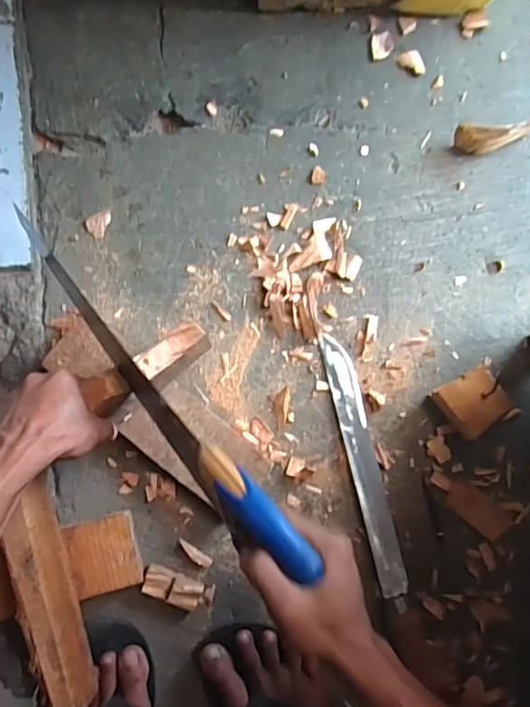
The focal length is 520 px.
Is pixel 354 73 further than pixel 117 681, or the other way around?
pixel 354 73

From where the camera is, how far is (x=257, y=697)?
0.51m

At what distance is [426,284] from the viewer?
0.64 metres

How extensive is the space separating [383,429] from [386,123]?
363 millimetres

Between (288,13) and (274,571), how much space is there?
640 mm

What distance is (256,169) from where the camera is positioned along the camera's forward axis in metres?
0.64

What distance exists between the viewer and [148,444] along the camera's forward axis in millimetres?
560

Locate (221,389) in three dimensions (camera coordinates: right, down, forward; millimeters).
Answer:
(-52, 44, 598)

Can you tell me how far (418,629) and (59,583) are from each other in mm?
384

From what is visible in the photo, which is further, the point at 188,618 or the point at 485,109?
the point at 485,109

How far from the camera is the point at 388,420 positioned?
0.60 m

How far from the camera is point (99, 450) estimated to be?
0.58 m

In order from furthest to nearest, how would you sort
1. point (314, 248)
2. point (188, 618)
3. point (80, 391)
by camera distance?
point (314, 248), point (188, 618), point (80, 391)

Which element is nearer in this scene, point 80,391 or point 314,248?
point 80,391

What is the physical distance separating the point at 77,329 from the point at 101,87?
300 mm

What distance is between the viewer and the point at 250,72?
659 mm

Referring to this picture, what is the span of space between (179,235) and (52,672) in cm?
47.4

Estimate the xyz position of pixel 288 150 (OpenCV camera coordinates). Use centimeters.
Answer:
(2.6, -23.8, 64.9)

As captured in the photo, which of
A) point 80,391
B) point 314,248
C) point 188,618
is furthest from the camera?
point 314,248

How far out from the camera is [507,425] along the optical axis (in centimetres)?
61.0

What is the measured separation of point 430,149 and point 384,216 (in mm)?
99

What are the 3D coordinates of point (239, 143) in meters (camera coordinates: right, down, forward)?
(-0.032, -0.246, 0.647)

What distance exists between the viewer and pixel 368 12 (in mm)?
674
